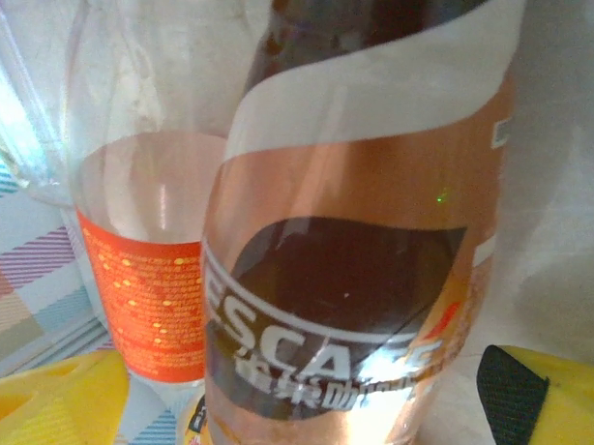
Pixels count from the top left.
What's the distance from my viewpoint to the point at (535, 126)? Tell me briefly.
From the lens, the point at (535, 126) is about 7.1 centimeters away.
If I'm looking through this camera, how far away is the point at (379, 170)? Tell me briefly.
The camera is separated from the point at (379, 170) by 4.7 centimeters.
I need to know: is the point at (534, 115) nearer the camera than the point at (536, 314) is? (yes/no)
Yes.
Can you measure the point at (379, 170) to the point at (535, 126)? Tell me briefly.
Between the point at (379, 170) and the point at (535, 126), the distance is 4.4 centimeters.
